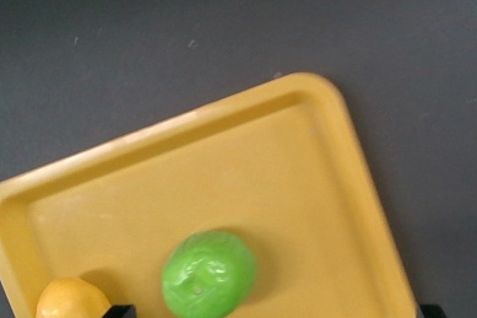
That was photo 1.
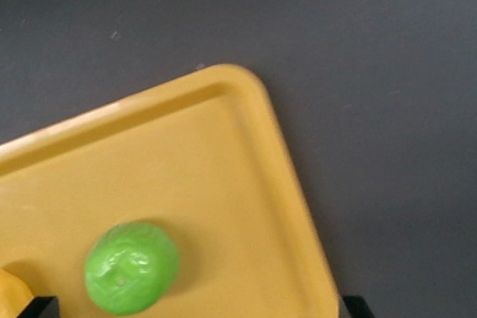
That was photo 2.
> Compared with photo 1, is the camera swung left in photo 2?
no
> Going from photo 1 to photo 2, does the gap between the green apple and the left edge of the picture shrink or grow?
shrink
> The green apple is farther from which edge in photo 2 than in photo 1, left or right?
right
